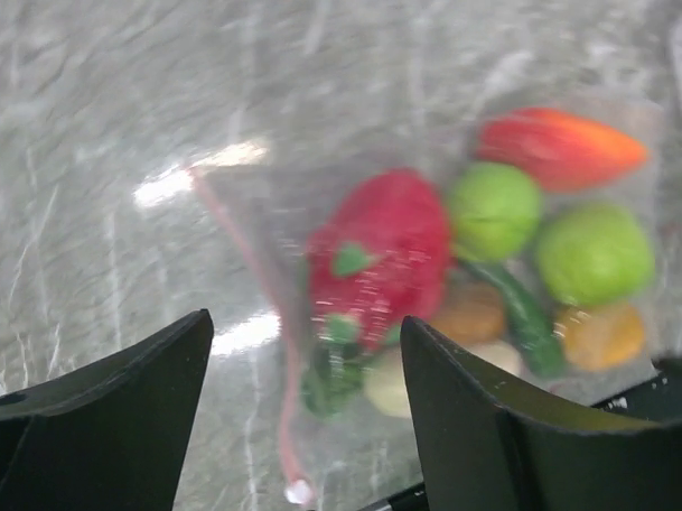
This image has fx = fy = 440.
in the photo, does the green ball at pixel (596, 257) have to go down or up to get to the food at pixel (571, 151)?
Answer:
Up.
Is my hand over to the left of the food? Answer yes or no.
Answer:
Yes.
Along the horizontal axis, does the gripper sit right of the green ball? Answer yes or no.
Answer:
No.
